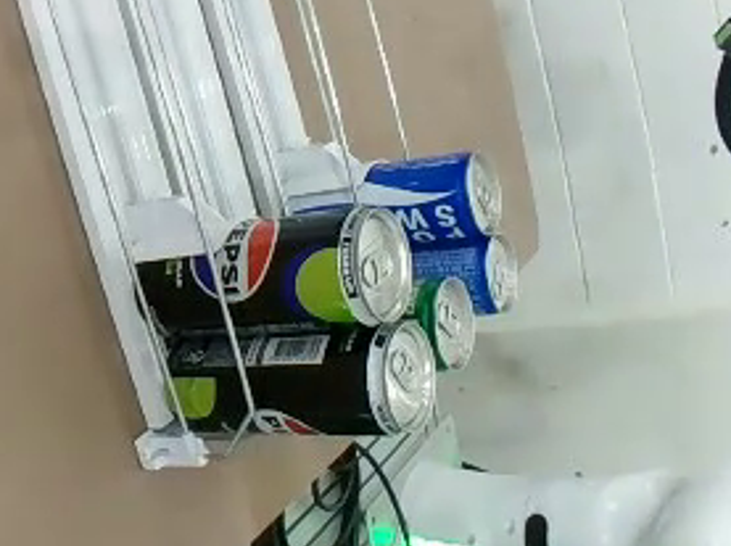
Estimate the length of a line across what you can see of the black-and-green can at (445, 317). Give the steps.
Real span ≈ 5.0 cm
Endpoints: (436, 280), (458, 367)
Span in pixels = √((458 − 436)² + (367 − 280)²) = 90 px
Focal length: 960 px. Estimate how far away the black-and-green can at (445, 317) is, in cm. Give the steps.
Distance from the camera = focal length × real span ÷ span in pixels = 960 × 5.0 ÷ 90 = 53.3 cm
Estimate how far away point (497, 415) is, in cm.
225.7
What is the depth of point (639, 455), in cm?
206.1
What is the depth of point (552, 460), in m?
2.192
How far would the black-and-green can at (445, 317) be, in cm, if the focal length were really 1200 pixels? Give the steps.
Distance from the camera = focal length × real span ÷ span in pixels = 1200 × 5.0 ÷ 90 = 66.7 cm
